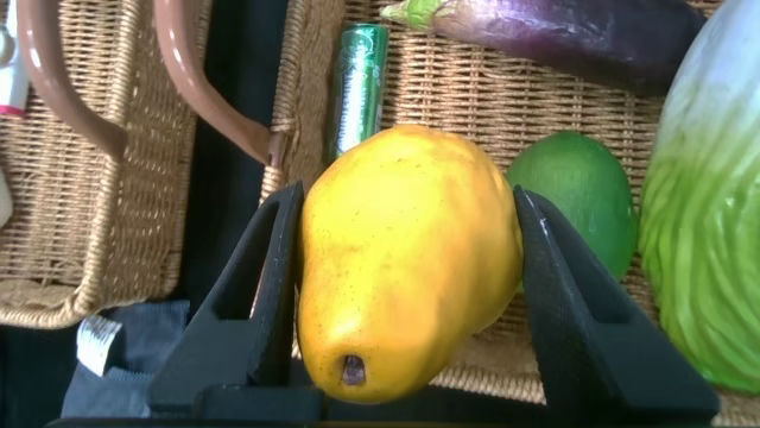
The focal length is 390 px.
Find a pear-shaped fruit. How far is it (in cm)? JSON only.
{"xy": [412, 239], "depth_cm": 9.4}
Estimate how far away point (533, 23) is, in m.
0.20
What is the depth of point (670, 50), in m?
0.18
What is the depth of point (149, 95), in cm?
21.5
